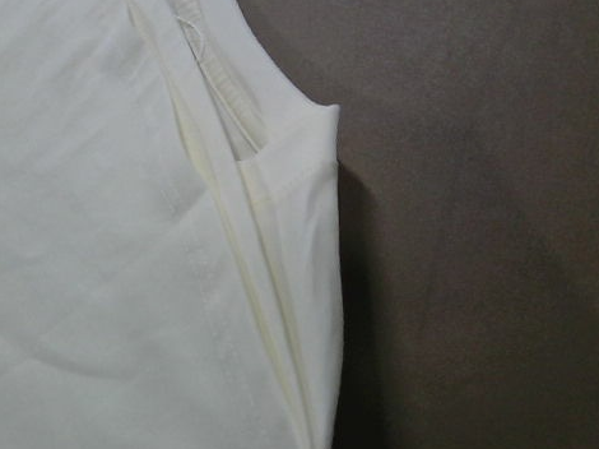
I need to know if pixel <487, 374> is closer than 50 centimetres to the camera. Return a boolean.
True
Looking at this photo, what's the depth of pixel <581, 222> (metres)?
It's about 0.202 metres away.
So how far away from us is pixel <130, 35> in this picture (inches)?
Roughly 10.8 inches.
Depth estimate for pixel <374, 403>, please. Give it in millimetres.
It's roughly 210 millimetres from the lens.
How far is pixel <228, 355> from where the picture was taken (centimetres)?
Its depth is about 23.0 centimetres.
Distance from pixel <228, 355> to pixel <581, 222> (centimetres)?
13.5 centimetres or so.
